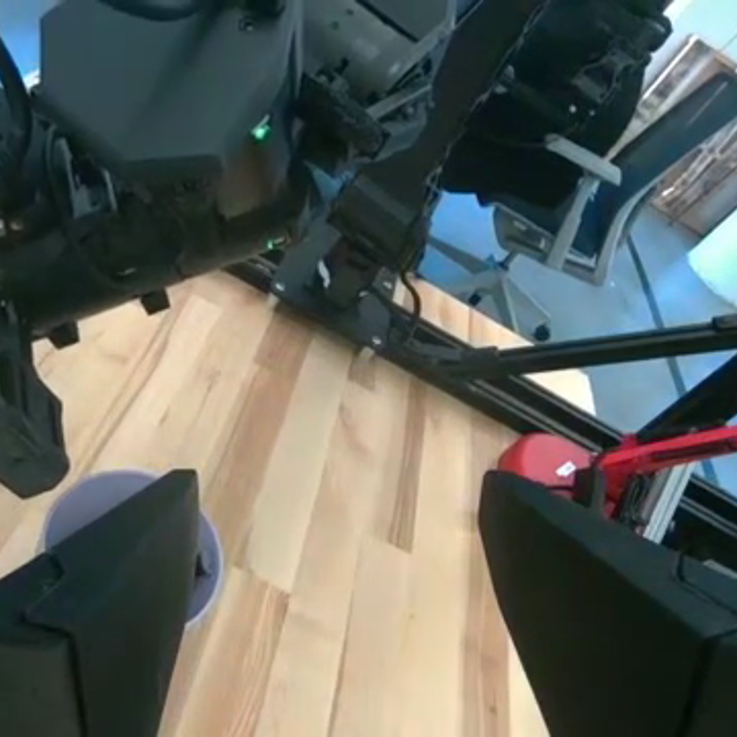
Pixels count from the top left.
How should the gripper move sideways to get away from the purple cup at [99, 492]: to the left or to the right?
right
Is 7.6 cm forward too far, in the sense that the gripper's fingertips would go past the purple cup at [99, 492]?
no
